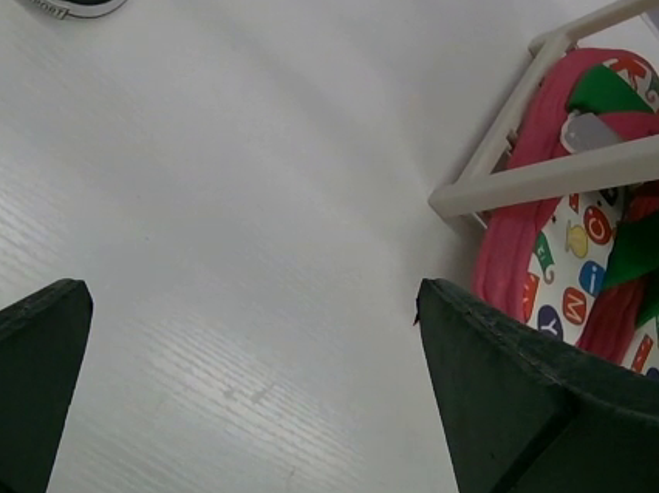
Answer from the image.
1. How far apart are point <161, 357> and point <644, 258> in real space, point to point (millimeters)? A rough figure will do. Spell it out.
three hundred three millimetres
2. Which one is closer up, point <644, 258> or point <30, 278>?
point <30, 278>
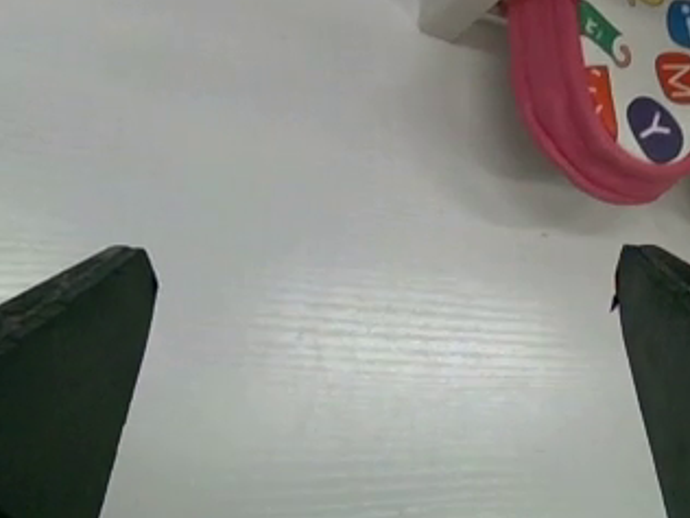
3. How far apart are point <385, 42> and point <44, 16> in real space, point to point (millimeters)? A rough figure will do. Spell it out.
one hundred thirty-four millimetres
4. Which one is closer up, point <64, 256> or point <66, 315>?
point <66, 315>
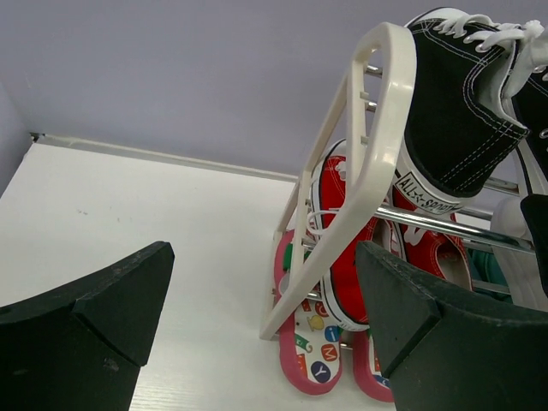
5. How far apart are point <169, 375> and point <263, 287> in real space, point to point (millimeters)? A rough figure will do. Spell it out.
one hundred eighty-five millimetres
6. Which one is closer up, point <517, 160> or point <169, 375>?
point <517, 160>
